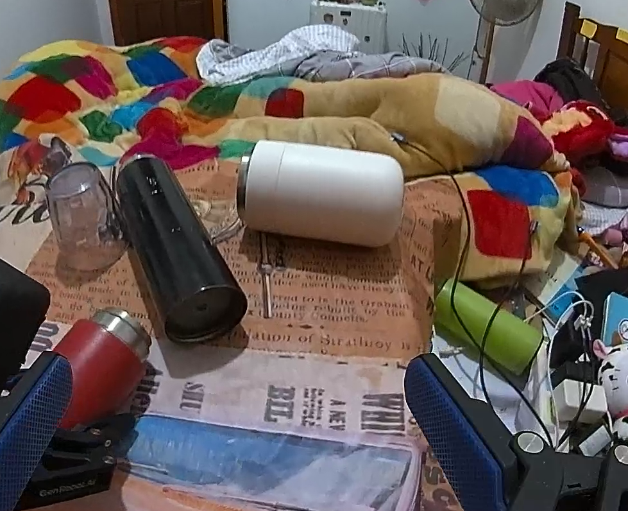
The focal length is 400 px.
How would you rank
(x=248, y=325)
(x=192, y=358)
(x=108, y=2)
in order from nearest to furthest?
(x=192, y=358), (x=248, y=325), (x=108, y=2)

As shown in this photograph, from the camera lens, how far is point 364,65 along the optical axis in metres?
0.76

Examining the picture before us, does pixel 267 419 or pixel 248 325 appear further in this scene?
pixel 248 325

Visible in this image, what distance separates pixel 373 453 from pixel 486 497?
18.2 centimetres

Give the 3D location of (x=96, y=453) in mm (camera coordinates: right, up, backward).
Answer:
(-106, -104, -163)

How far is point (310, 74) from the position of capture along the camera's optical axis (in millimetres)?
785

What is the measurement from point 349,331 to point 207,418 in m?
0.12

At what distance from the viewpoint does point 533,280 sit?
23.66 inches

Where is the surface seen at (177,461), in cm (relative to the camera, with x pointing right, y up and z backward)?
(-8.2, -13.4, -22.0)

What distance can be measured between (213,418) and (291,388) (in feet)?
0.19

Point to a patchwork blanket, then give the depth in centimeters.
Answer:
(132, 97), 84.1 centimeters

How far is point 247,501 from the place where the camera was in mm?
208

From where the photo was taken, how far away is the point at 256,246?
36.4 cm

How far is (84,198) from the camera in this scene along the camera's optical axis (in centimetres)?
29.0

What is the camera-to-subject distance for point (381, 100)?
677 millimetres

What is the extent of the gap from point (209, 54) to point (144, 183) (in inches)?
33.15

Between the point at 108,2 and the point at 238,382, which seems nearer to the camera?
the point at 238,382

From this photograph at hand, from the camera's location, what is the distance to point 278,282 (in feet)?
1.10
